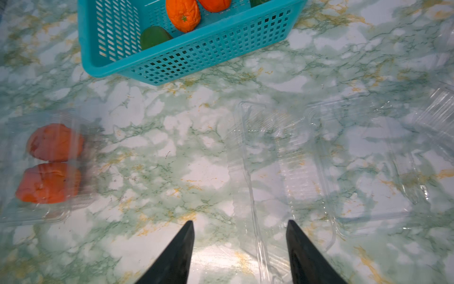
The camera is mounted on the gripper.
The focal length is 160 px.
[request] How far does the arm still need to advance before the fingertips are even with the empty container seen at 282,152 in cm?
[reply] 16.5
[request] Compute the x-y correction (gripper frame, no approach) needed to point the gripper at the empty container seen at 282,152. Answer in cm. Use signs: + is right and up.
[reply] 7.7, -4.8
